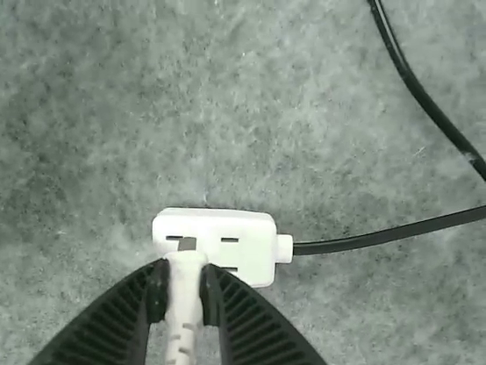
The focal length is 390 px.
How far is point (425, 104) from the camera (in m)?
0.172
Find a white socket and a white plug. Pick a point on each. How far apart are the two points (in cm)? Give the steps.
White socket: pixel (218, 241), depth ≈ 16.1 cm
White plug: pixel (181, 307), depth ≈ 12.7 cm
Offset across the image ≈ 2.2 cm
Depth offset = 16.1 - 12.7 = 3.4 cm
Distance = √(offset across the image² + depth offset²) = √(2.2² + 3.4²) = 4.0 cm
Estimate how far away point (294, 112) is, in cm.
17.1
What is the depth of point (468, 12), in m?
0.167
